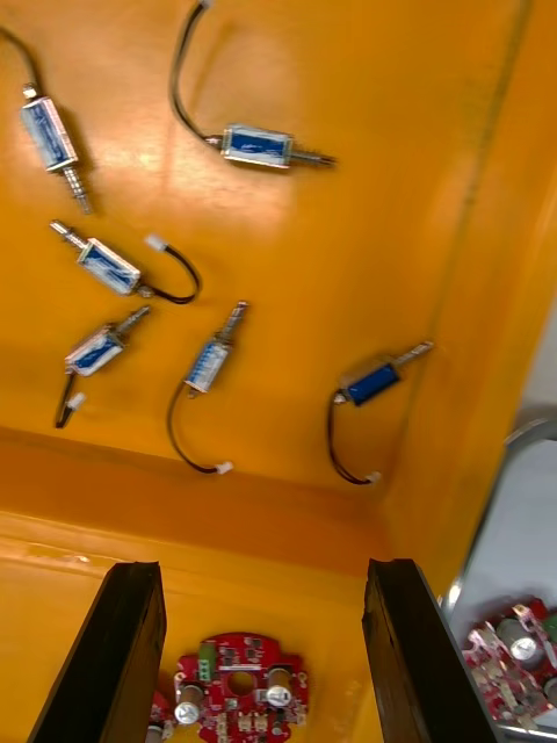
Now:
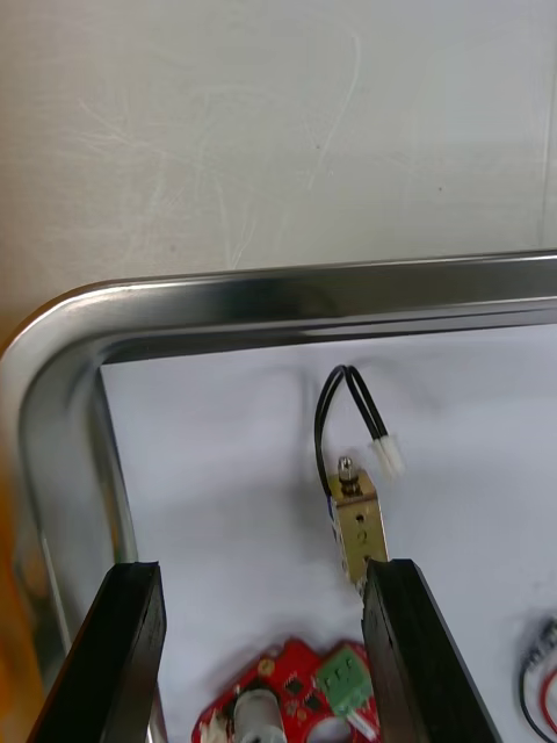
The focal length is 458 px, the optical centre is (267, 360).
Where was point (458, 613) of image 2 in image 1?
out of view
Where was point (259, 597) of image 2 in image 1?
[526, 570]
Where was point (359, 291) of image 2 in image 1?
out of view
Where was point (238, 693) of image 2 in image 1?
[499, 618]
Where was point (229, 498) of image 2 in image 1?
[538, 515]
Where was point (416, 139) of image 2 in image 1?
out of view
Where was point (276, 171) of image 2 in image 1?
out of view
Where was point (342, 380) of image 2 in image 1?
out of view
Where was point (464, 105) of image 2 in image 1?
out of view
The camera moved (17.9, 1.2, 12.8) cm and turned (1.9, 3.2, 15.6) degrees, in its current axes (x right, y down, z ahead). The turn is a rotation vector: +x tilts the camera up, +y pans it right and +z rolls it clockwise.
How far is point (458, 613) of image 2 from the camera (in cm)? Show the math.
Same point in image 1: out of view, so can't triangulate
Depth ≈ 16.7 cm
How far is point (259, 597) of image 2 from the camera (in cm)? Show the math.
Same point in image 1: (526, 570)
Lens distortion: small
Without the rotation = (526, 570) rotated by (-1.9, -3.2, -15.6) degrees = (544, 508)
Parallax in x = 544 − 259 = 285 px
Pixels from centre = 544 − 267 = 277 px
Depth = (focal length × move right − pixels from centre × move ahead) / parallax = (458 × 17.9 − 277 × 12.8) / 285 = (8198.2 − 3545.6) / 285 = 4652.6 / 285 = 16.3 cm
